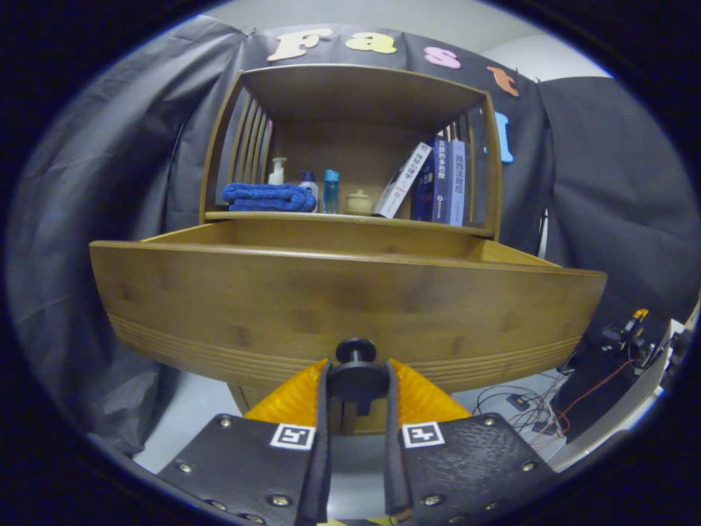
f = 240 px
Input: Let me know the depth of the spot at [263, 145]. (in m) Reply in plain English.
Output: The photo places the spot at [263, 145] at a depth of 0.613 m.
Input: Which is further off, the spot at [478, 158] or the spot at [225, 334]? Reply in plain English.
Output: Of the spot at [478, 158] and the spot at [225, 334], the one with the larger depth is the spot at [478, 158].
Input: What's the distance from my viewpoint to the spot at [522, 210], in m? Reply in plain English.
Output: Looking through the camera, the spot at [522, 210] is about 0.815 m away.
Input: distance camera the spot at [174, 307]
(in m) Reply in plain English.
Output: Seen from the camera, the spot at [174, 307] lies at a depth of 0.148 m.
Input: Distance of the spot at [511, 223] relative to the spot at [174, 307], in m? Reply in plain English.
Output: The spot at [511, 223] lies at a distance from the spot at [174, 307] of about 1.075 m.
